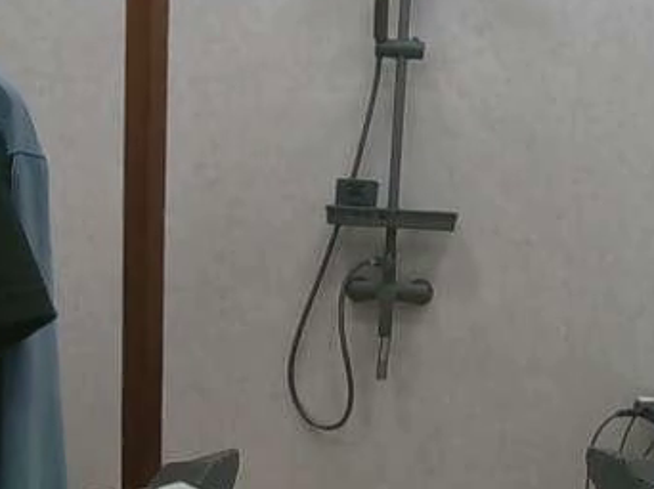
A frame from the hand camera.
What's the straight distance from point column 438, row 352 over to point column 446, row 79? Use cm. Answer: Around 61.5 centimeters
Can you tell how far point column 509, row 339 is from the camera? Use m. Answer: Around 1.688 meters
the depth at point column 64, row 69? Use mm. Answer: Around 1796 millimeters
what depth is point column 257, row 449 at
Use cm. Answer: Around 176.0 centimeters
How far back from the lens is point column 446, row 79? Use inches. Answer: Around 66.5 inches
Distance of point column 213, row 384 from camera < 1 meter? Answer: No
